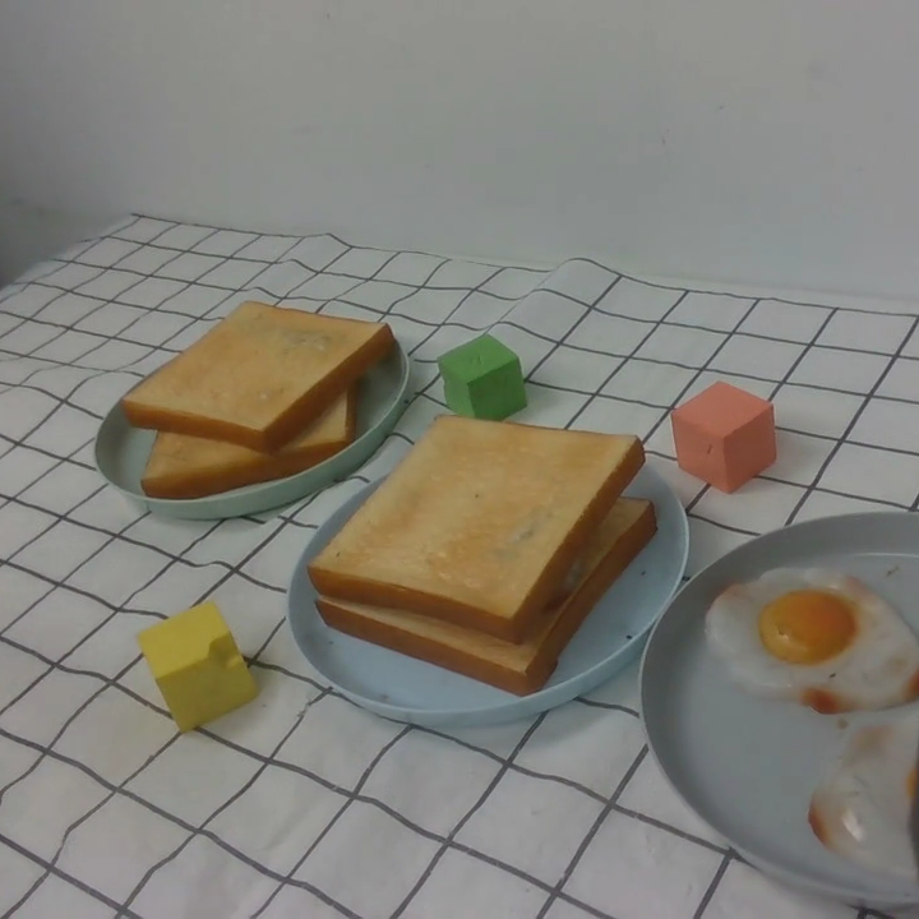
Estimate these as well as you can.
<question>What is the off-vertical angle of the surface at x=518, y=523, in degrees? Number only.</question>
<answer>83</answer>
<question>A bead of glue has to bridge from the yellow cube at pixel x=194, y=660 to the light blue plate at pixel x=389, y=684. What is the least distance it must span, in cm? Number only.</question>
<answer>2.5</answer>
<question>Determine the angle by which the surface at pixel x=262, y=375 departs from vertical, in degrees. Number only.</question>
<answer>90</answer>
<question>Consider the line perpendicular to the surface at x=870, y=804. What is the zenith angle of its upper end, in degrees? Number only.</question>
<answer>6</answer>
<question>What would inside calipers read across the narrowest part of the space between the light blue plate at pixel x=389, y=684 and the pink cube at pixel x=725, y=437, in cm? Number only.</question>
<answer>3.1</answer>
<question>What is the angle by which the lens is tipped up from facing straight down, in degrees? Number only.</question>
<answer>56</answer>
